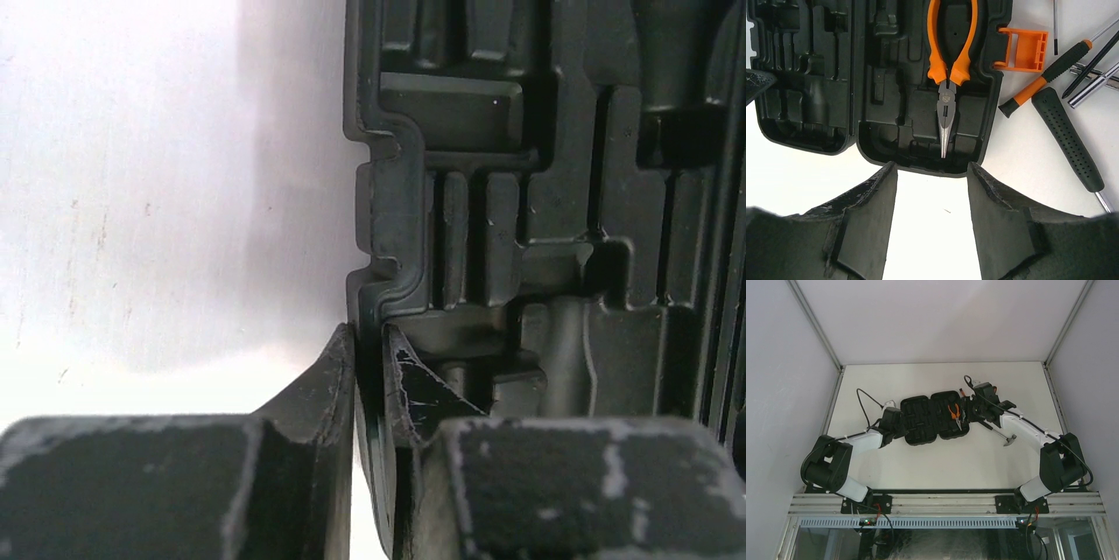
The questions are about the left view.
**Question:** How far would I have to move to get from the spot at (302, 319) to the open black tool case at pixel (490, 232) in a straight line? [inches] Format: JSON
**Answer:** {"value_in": 2.7}

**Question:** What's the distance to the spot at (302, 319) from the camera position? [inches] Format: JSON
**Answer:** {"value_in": 6.1}

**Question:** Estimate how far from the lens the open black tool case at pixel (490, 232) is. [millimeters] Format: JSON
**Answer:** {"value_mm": 142}

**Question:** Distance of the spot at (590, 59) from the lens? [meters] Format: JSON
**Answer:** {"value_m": 0.150}

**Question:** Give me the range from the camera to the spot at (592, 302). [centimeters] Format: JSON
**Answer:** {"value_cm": 17.0}

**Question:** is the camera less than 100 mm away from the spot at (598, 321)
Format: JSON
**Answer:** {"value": false}

